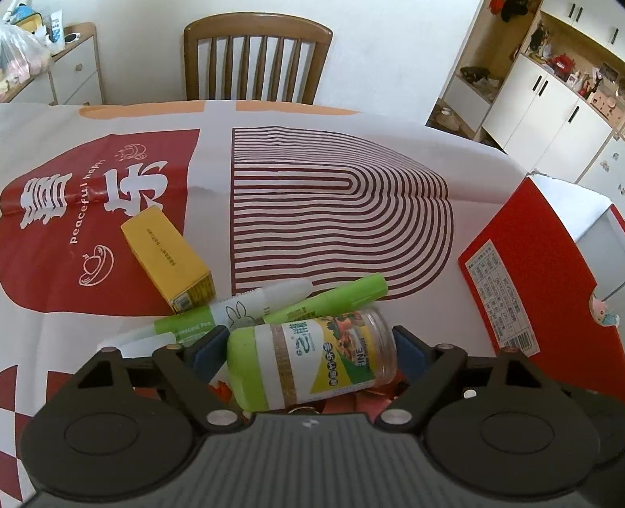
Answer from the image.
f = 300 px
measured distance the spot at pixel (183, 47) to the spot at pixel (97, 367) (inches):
35.3
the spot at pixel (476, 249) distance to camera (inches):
8.7
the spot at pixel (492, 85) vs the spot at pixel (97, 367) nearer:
spot at pixel (97, 367)
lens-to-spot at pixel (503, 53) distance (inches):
72.3
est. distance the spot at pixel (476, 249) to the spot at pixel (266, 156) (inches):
8.0
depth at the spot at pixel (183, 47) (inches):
25.1
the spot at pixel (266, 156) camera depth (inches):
10.2
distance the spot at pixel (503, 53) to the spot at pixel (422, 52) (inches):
79.4
